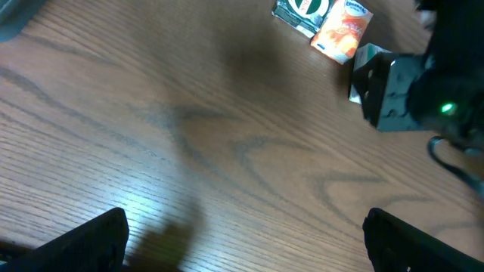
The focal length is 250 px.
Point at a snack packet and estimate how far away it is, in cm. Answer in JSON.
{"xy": [336, 38], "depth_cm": 29.7}
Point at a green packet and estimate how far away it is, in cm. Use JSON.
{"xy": [303, 13], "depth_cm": 29.2}
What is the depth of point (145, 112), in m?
0.263
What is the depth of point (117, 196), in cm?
25.1
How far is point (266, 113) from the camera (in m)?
0.298
